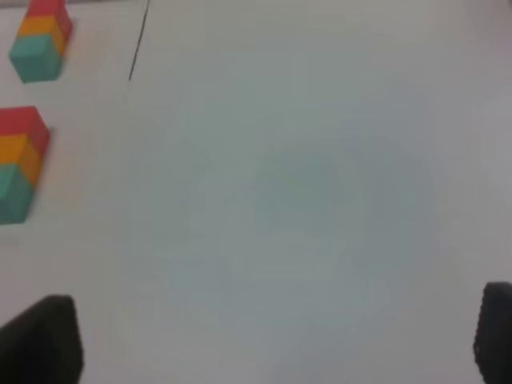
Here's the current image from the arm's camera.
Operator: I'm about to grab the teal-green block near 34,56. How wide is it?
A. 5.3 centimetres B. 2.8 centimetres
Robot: A
